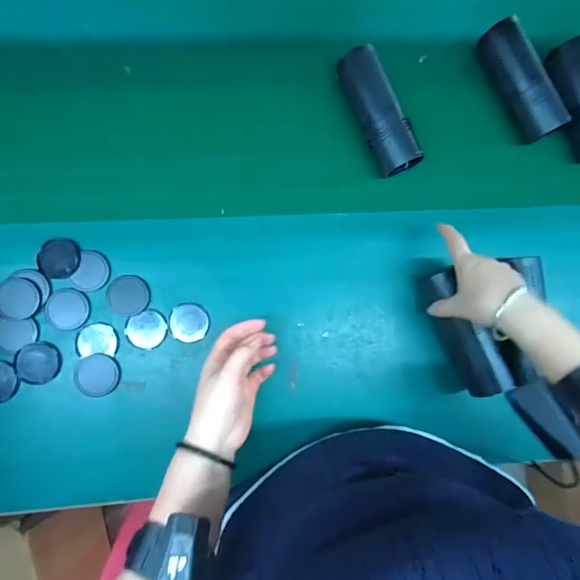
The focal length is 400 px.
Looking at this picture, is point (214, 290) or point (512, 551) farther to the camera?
point (214, 290)

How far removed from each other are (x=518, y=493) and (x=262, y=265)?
0.394 m

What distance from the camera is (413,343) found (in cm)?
53.3

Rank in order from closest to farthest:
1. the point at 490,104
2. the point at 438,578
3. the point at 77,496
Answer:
the point at 438,578 → the point at 77,496 → the point at 490,104

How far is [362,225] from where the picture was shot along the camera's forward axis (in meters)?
0.544

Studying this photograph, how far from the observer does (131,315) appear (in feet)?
1.642

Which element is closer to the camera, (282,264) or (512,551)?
(512,551)

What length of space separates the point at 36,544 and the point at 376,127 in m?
0.994

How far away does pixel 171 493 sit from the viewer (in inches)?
13.56

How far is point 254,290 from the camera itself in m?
0.532

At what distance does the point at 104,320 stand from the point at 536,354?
0.480m

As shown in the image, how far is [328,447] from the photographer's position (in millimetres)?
424

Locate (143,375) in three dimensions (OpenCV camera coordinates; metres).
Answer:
(-0.182, 0.107, 0.499)

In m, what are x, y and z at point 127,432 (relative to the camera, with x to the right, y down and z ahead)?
(-0.201, 0.175, 0.492)

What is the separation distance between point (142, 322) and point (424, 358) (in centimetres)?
36.8

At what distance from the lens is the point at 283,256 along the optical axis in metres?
0.542

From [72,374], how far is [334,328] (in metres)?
0.332

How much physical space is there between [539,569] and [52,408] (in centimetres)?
50.4

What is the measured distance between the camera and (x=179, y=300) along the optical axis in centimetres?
51.1

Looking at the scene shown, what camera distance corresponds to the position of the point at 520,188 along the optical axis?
0.622m

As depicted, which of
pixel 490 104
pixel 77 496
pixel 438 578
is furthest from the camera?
pixel 490 104

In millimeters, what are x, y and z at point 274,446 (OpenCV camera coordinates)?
(-19, 191, 488)

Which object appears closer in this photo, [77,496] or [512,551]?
[512,551]
